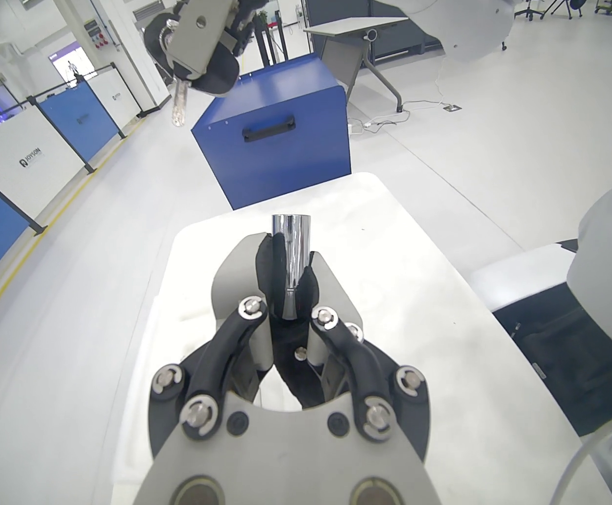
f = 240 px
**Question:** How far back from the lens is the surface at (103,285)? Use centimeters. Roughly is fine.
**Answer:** 155 centimetres.

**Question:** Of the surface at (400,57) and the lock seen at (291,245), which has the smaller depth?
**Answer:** The lock seen at (291,245).

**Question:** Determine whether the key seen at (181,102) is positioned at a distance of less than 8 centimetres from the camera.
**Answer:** No.

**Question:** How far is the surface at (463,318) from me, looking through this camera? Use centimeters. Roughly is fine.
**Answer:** 35 centimetres.

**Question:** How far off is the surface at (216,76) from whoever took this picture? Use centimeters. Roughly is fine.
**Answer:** 15 centimetres.

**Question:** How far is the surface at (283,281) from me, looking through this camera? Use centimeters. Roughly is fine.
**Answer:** 11 centimetres.

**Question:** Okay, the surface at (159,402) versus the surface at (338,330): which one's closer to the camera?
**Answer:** The surface at (159,402).

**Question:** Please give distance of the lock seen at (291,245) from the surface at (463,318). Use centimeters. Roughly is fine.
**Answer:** 36 centimetres.

